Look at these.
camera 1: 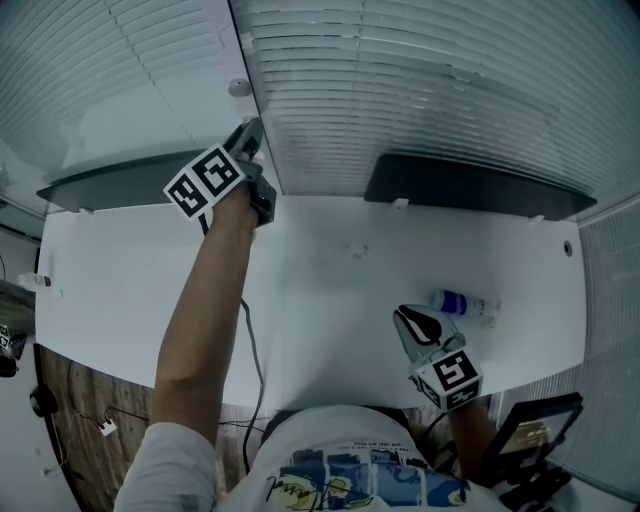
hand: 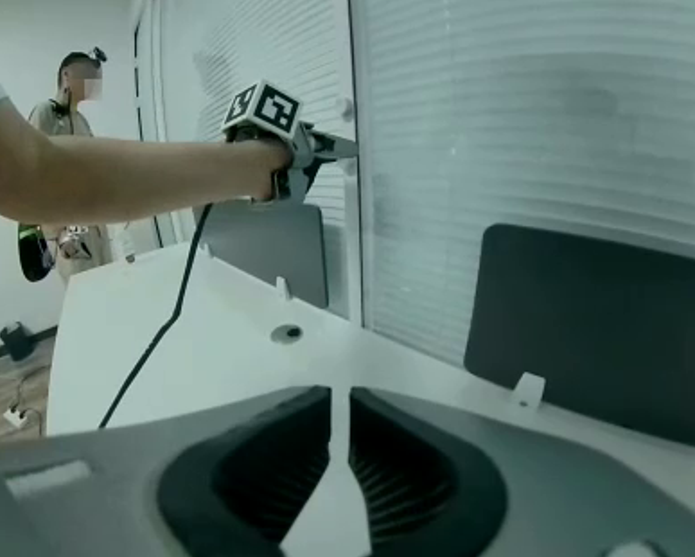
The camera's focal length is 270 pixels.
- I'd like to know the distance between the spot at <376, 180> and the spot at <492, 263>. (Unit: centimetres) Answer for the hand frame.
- ~23.5 centimetres
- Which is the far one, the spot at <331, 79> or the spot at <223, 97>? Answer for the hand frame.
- The spot at <223, 97> is further away.
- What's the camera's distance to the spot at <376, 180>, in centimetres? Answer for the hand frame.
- 44.7 centimetres or so.
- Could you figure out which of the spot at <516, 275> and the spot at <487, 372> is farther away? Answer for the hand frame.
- Probably the spot at <487, 372>.
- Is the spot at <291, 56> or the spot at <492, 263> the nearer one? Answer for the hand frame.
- The spot at <492, 263>.
